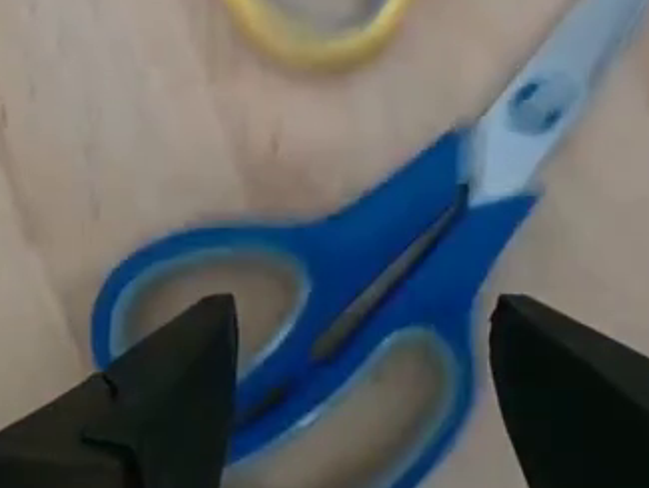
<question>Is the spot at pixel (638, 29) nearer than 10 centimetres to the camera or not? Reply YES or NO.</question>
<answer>NO.</answer>
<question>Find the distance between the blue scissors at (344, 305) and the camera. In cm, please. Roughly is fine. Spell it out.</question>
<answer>Fourteen centimetres.</answer>
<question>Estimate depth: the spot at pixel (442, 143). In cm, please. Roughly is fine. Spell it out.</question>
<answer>Fourteen centimetres.</answer>
